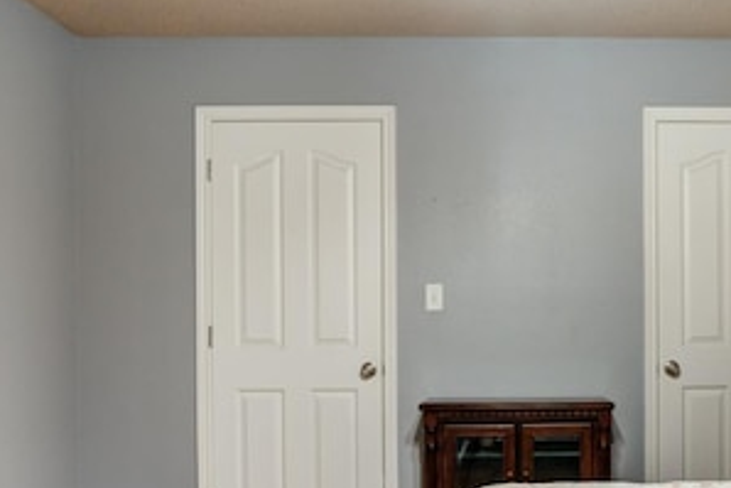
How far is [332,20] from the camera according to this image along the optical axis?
3.54 m

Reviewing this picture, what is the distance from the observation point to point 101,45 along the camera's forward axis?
12.8 feet

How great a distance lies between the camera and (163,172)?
384 centimetres

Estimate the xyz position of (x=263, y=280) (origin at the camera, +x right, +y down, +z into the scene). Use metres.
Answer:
(-0.43, 0.17, 3.72)

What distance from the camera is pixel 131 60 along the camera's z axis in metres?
3.90

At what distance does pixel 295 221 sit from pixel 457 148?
0.79m

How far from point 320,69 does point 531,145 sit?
0.99m

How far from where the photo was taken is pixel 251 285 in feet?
12.2

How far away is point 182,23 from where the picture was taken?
3663mm

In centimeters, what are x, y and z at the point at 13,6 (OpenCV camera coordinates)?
(-132, -89, 349)

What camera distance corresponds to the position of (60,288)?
371cm

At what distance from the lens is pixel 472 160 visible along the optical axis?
3.64 metres

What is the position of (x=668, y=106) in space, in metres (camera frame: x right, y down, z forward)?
(1.35, -0.61, 3.54)

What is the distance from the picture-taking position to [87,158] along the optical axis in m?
3.89

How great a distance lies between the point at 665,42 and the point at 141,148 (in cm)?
237

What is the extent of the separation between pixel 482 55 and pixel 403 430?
1.69m

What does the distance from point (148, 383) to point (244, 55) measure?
1509mm

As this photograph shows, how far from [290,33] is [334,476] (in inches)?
76.4
